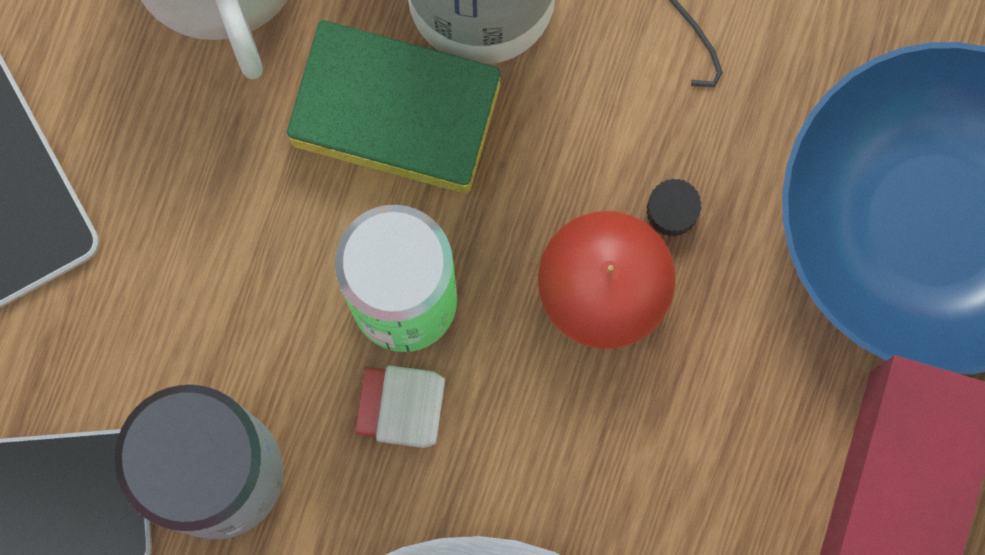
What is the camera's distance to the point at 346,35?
1191 millimetres

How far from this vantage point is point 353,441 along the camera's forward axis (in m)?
1.193

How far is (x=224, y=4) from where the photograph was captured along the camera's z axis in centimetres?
112.8

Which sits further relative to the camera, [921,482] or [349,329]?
[349,329]

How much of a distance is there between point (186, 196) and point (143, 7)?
0.101 m

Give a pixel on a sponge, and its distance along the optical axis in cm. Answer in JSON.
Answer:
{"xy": [394, 106], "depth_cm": 118.6}

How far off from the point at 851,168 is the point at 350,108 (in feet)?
0.834

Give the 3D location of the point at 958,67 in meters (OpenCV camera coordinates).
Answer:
(0.232, -0.105, 1.188)

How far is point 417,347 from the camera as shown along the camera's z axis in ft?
3.884

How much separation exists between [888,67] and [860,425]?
0.177m

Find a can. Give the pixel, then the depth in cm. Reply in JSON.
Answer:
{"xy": [397, 277], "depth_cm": 106.9}

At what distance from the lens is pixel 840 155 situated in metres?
1.199

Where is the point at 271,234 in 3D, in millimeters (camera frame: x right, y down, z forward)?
(-112, -22, 1208)

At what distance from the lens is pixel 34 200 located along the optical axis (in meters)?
1.202

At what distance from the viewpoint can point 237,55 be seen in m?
1.139

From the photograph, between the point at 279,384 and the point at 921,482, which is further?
the point at 279,384

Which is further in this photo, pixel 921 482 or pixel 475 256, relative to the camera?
pixel 475 256

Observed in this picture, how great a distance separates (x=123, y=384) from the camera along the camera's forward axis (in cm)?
119.7

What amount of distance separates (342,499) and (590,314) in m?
0.159
